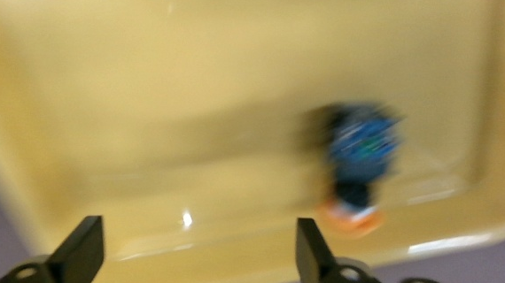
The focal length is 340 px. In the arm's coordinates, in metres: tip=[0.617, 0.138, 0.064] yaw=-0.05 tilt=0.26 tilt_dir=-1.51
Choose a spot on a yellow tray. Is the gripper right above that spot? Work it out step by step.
Yellow tray: at (162, 66)
Spot straight below the gripper: (205, 154)
Gap right in the picture ~ -0.023 m
Gap up in the picture ~ 0.062 m
Picture right, in the arm's axes = (cos(yaw), sin(yaw)) = (cos(-0.05), sin(-0.05)) = (0.999, -0.050)
Picture up, in the arm's axes = (-sin(yaw), cos(yaw)) = (0.050, 0.999)
Move = gap right * picture right + gap up * picture up = -0.023 * (0.999, -0.050) + 0.062 * (0.050, 0.999) = (-0.020, 0.063) m
Goal = tip + move = (0.617, 0.138) + (-0.020, 0.063) = (0.597, 0.201) m
Length of the move = sqrt((-0.020)**2 + 0.063**2) = 0.066 m
Lined up (within 0.02 m)? 0.066 >= 0.02, so no
